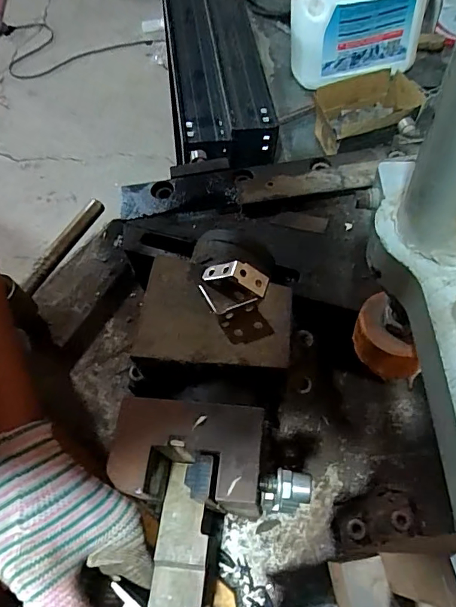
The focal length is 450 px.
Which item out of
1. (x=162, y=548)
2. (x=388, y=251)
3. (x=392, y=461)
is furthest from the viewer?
(x=392, y=461)

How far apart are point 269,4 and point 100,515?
106.6 centimetres

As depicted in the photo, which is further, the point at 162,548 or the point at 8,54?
the point at 8,54

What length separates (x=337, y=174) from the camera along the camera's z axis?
417 millimetres

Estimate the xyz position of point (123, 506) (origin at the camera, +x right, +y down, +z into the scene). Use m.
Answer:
(-0.064, 0.125, 0.289)

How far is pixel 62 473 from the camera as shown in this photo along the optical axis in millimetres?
285

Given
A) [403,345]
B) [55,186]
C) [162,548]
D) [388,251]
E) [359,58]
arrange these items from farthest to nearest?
[55,186] → [359,58] → [162,548] → [403,345] → [388,251]

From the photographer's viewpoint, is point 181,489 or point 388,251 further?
point 181,489

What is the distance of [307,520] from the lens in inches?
13.18

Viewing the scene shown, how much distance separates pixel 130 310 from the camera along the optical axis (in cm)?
43.1

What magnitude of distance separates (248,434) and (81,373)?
0.214 metres

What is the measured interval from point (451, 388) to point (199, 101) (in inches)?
24.22

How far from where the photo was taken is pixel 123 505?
289 mm

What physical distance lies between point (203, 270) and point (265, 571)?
215mm

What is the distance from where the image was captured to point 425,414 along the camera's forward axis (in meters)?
0.362

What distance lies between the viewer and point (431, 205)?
15.3 centimetres

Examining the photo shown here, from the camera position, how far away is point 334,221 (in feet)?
1.319

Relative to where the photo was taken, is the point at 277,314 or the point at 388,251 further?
the point at 277,314

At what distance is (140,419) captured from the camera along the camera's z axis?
0.252 meters

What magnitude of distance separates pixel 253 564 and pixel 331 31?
27.68 inches

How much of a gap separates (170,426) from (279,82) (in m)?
0.762

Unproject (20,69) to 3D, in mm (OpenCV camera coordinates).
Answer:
(-1111, -1258, 2423)

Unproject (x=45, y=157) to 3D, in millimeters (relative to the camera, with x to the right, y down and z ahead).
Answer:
(-807, -651, 2018)
